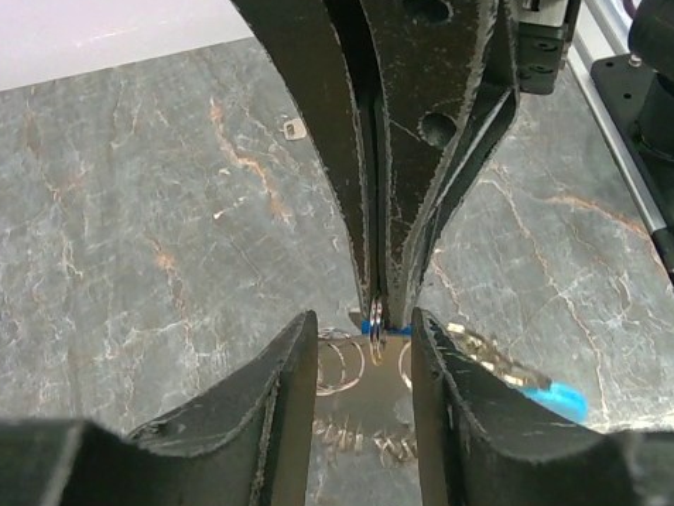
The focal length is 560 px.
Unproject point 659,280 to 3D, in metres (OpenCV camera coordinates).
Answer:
(0.220, 0.019, 0.363)

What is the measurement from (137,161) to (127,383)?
21.8 centimetres

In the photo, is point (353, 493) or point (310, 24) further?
point (353, 493)

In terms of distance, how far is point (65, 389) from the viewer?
16.18 inches

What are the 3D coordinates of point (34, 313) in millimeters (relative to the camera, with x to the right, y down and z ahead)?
(-241, 48, 453)

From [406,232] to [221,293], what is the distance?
30.8cm

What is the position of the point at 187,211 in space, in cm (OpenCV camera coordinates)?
(-12.7, -3.5, 47.9)

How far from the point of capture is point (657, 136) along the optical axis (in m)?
0.389

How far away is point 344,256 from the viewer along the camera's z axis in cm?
42.3

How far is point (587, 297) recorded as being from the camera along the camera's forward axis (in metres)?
0.367

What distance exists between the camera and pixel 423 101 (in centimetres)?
10.8

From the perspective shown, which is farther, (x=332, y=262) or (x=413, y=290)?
(x=332, y=262)

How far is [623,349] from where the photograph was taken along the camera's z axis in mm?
344

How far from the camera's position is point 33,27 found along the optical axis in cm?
61.6

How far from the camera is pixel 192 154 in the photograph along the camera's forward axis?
514mm

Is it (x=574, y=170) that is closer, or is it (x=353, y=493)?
(x=353, y=493)

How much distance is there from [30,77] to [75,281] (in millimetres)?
338

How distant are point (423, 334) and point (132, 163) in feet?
1.506

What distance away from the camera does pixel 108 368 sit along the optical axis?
41.3cm

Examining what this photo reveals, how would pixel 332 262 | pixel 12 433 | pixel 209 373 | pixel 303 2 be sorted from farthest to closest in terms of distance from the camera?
pixel 332 262 → pixel 209 373 → pixel 303 2 → pixel 12 433

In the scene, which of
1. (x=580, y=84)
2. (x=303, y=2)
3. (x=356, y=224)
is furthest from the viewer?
(x=580, y=84)

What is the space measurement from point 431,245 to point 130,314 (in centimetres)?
32.5

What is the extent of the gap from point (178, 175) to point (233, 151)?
0.053m
